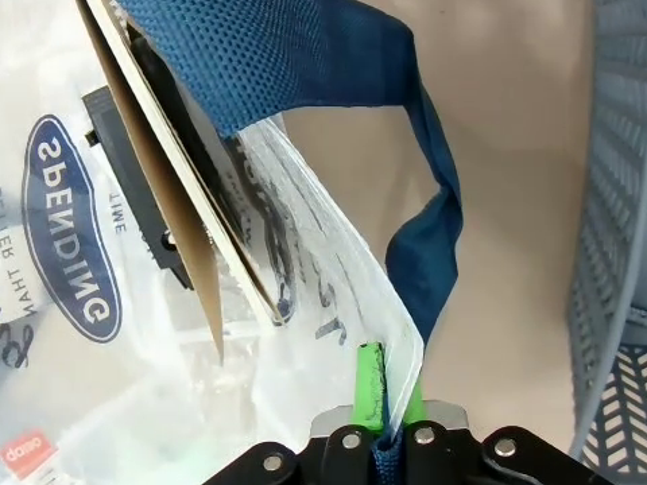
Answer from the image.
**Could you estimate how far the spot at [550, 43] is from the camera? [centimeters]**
24.1

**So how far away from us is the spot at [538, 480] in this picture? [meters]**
0.083

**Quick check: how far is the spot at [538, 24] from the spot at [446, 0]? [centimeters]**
5.4

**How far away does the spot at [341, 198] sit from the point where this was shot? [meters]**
0.312

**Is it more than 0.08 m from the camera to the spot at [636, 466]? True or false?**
True.

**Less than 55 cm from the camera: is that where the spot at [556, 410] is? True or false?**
True.

